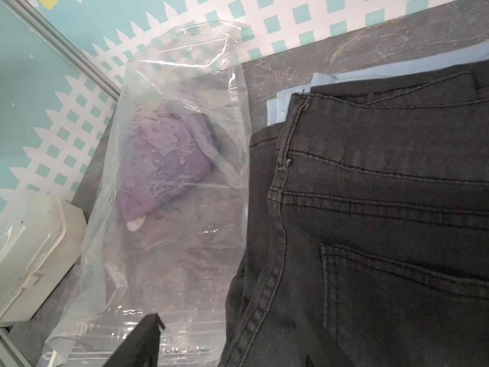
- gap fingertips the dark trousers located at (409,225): 0.148 m
